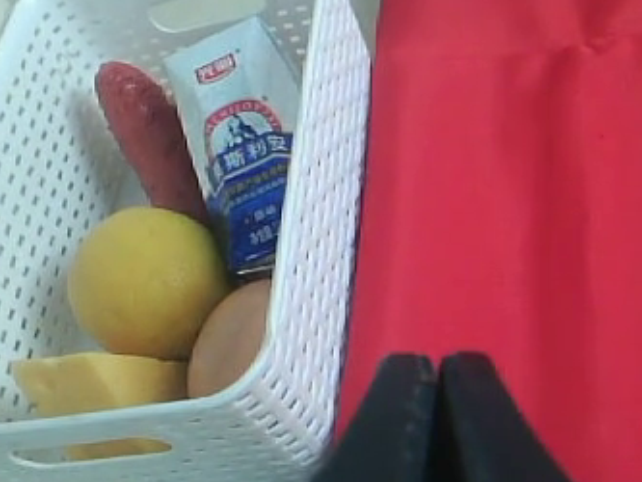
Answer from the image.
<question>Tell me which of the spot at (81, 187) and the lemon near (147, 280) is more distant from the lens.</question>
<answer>spot at (81, 187)</answer>
